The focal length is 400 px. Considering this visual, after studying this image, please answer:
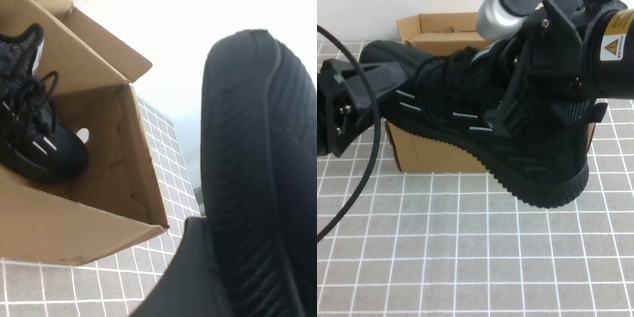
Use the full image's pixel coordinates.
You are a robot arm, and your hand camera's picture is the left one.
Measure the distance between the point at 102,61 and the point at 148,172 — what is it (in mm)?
142

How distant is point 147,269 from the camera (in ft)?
2.00

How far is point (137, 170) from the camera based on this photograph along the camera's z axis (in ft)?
1.57

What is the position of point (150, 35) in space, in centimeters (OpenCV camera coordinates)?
(-1.4, -23.3, 76.8)

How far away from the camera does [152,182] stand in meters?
0.46

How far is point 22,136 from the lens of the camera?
0.40 meters

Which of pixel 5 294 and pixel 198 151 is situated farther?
pixel 198 151

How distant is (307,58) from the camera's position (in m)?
0.95

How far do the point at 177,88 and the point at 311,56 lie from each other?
0.32 metres

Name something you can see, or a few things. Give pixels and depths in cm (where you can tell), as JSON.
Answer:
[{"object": "open box", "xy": [57, 218], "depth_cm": 32.7}, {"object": "studded sole", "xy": [268, 166]}]

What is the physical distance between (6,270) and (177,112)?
0.69m

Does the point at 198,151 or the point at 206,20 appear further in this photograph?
the point at 198,151

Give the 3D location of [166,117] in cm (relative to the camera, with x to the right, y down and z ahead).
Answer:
(2.1, -10.5, 102.1)

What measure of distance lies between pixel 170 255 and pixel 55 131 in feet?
1.16

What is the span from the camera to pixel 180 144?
1141 millimetres

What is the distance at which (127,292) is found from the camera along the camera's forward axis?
54.2 cm

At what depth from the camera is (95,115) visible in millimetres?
542

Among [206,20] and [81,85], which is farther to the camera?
[206,20]
